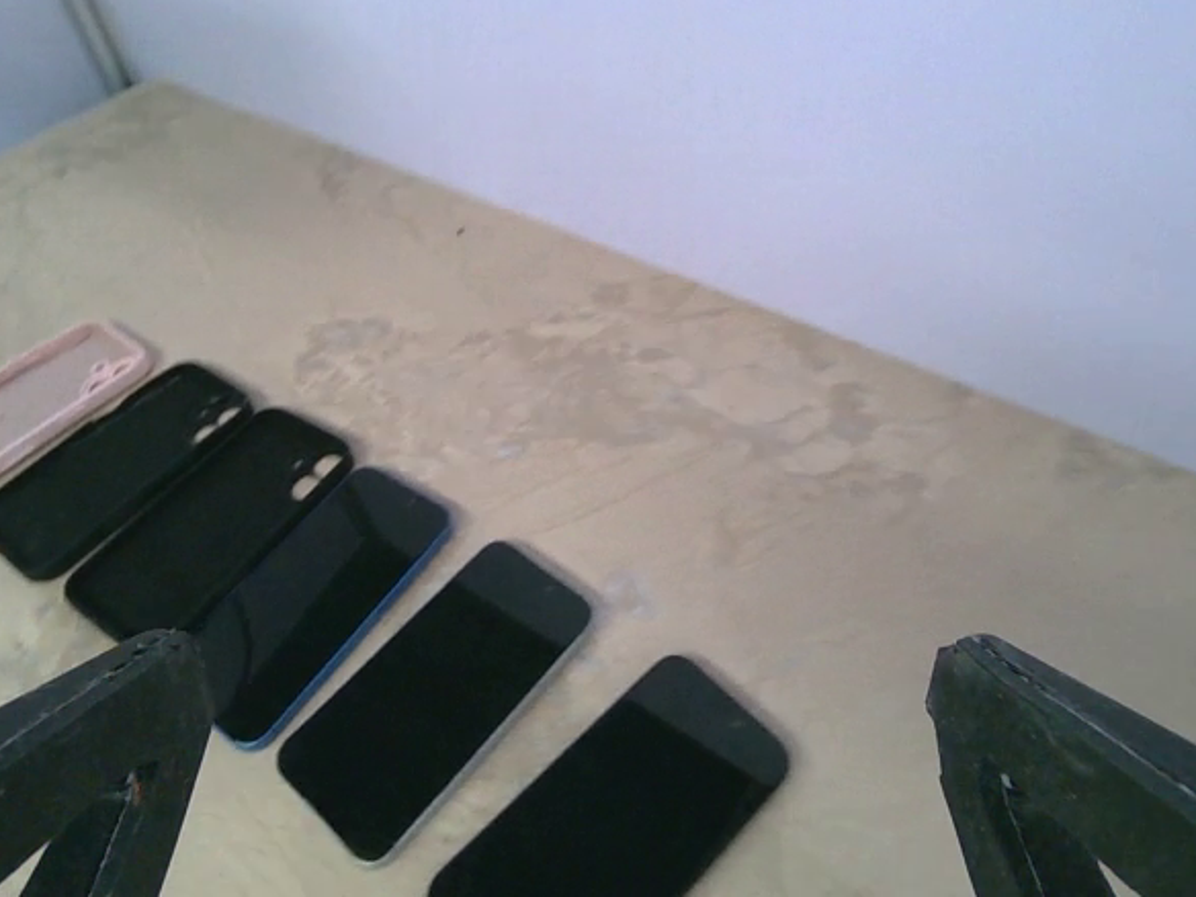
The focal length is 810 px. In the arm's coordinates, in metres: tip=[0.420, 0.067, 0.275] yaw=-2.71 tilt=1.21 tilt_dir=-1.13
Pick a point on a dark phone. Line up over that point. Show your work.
Dark phone: at (306, 605)
Where the gripper would land: below the image
Offset right in the image ≈ -0.141 m
Offset up in the image ≈ 0.154 m
Image right, in the arm's axes = (cos(yaw), sin(yaw)) = (cos(-2.71), sin(-2.71)) = (-0.908, -0.418)
Image up, in the arm's axes = (-sin(yaw), cos(yaw)) = (0.418, -0.908)
Move = offset right · image right + offset up · image up = -0.141 · (-0.908, -0.418) + 0.154 · (0.418, -0.908) = (0.192, -0.081) m
New position = tip + move = (0.420, 0.067) + (0.192, -0.081) = (0.612, -0.014) m
Length of the move = √(0.192² + (-0.081)²) = 0.208 m
Lined up before moving (within 0.02 m)? 0.208 ≥ 0.02, so no
